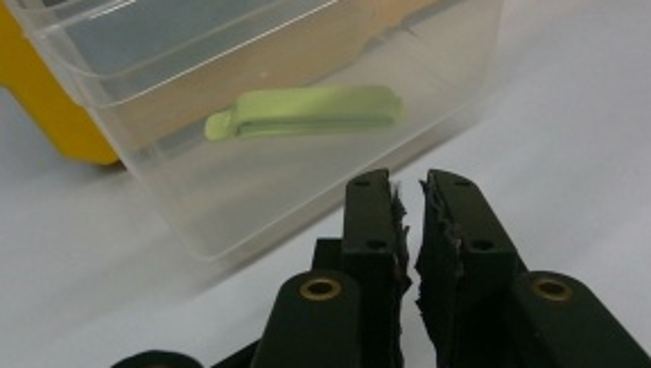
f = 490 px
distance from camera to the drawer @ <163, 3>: 8.2 cm
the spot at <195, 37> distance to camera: 8.7 cm
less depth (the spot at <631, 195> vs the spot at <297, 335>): the spot at <297, 335>
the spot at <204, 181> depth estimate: 12.5 cm
